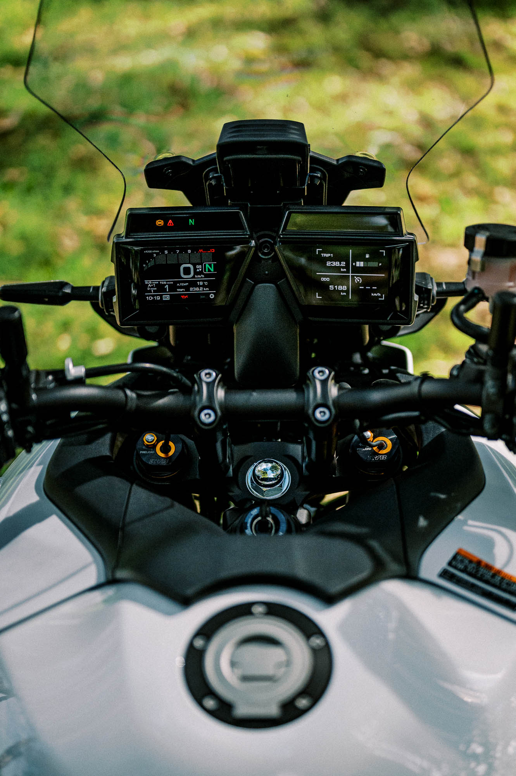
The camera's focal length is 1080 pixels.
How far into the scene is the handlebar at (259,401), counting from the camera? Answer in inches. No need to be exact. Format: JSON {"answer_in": 38}
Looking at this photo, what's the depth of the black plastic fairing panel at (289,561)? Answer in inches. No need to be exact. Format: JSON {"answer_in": 36}
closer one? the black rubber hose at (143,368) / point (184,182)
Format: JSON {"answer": "black rubber hose at (143,368)"}
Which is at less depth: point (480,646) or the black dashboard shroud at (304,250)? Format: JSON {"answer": "point (480,646)"}
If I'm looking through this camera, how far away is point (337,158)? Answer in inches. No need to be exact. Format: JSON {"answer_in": 47}
